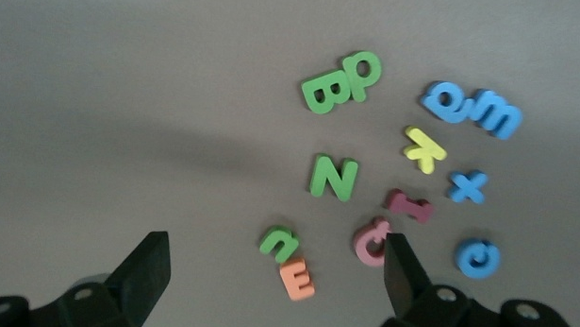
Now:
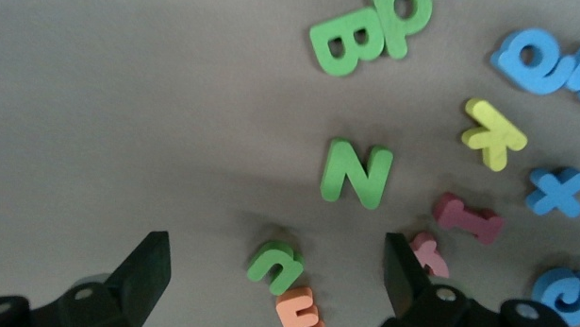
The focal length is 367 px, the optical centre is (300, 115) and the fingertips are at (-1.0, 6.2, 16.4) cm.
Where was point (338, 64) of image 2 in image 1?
[320, 106]
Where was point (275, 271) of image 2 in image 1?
[279, 246]
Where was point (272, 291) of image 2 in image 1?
[276, 260]
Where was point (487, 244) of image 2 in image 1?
[423, 223]
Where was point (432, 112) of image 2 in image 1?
[383, 135]
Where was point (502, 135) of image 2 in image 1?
[429, 150]
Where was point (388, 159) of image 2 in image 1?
[355, 167]
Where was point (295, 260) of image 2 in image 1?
[293, 238]
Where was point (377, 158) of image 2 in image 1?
[348, 167]
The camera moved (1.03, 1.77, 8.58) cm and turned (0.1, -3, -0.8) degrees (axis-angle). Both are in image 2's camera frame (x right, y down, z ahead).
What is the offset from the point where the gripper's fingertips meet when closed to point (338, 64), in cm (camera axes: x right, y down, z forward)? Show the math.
In image 1: (320, 106)
Lens distortion: small
With the camera's turn undone = (320, 106) rotated by (-0.1, 3, 0.8) degrees = (339, 107)
Shift in y = 107 − 64 = 43 px
Pixels from centre = 107 − 115 = -8 px
Depth = (focal length × move down − pixels from centre × move ahead) ÷ shift = (367 × 1.77 − (-8) × 8.58) ÷ 43 = (649.59 − (-68.64)) ÷ 43 = 718.23 ÷ 43 = 16.7 cm
Right of the camera = (x − centre x) × depth ÷ focal length = (338 − 300) × 16.7 ÷ 367 = 1.7 cm
Down from the camera = (y − centre y) × depth ÷ focal length = (64 − 115) × 16.7 ÷ 367 = -2.3 cm
Offset = (right, down, depth) − fingertips = (1.7, -2.3, 16.7) − (-1.0, 6.2, 16.4) = (2.7, -8.5, 0.3) cm
Would closing now pinch that exact spot? no
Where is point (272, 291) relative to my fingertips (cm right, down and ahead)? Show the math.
In image 1: (276, 260)
Lens distortion: small
With the camera's turn undone = (276, 260) rotated by (-0.1, 3, 0.8) degrees = (293, 260)
Shift in y = 260 − 291 = -31 px
Pixels from centre = 260 − 115 = 145 px
Depth = (focal length × move down − pixels from centre × move ahead) ÷ shift = (367 × 1.77 − 145 × 8.58) ÷ (-31) = (649.59 − 1244.1) ÷ (-31) = -594.51 ÷ (-31) = 19.2 cm
Right of the camera = (x − centre x) × depth ÷ focal length = (272 − 300) × 19.2 ÷ 367 = -1.5 cm
Down from the camera = (y − centre y) × depth ÷ focal length = (291 − 115) × 19.2 ÷ 367 = 9.2 cm
Offset = (right, down, depth) − fingertips = (-1.5, 9.2, 19.2) − (-1.0, 6.2, 16.4) = (-0.5, 3.0, 2.8) cm
Would closing now pinch that exact spot? no
